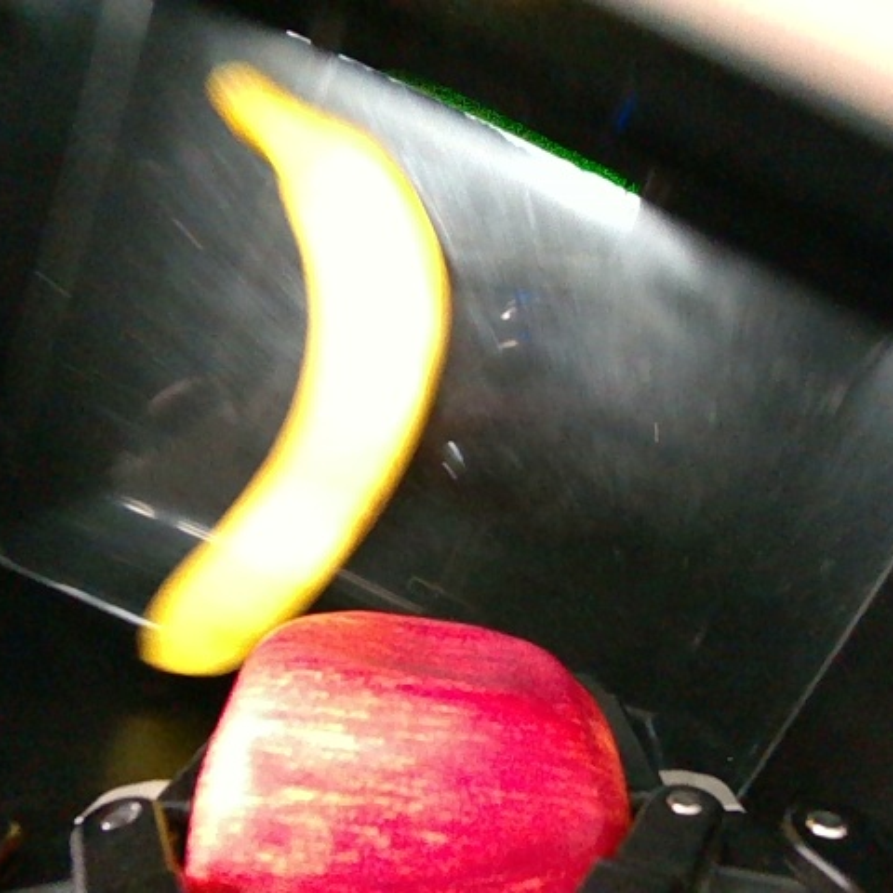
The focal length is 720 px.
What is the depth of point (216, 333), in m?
0.24
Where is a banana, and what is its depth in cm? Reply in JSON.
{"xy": [378, 283], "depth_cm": 20.3}
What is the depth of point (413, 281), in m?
0.20
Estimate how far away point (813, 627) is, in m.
0.25
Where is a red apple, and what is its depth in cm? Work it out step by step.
Location: (399, 754)
Endpoints: (209, 752), (616, 752)
Size in the image = 616 − 209 = 407 px
Actual size ≈ 6.0 cm
Depth = focal length × actual size ÷ size in the image = 720 × 6.0 ÷ 407 = 10.6 cm
